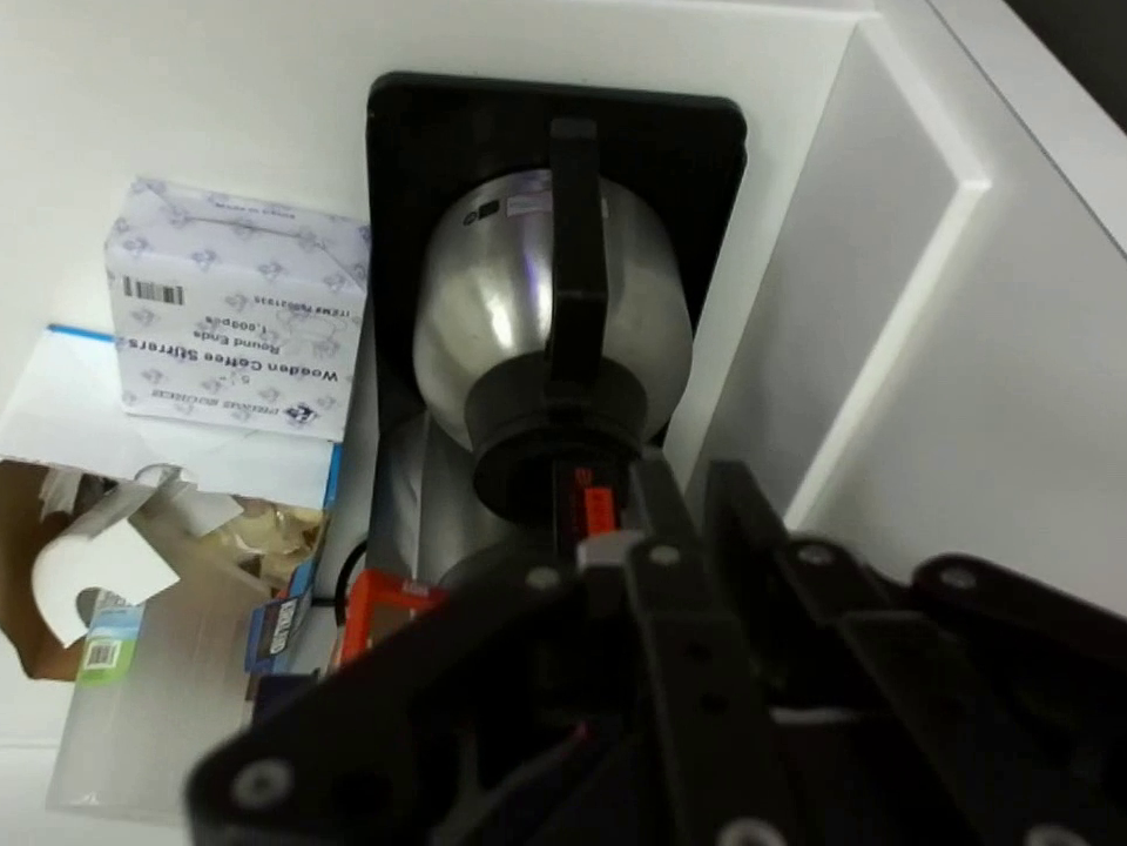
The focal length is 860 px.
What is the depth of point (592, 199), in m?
0.415
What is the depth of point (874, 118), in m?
0.444
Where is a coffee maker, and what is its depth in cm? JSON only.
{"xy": [553, 189], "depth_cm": 41.6}
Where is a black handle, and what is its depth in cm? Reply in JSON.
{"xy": [579, 262], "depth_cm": 39.3}
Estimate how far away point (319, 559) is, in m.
0.663
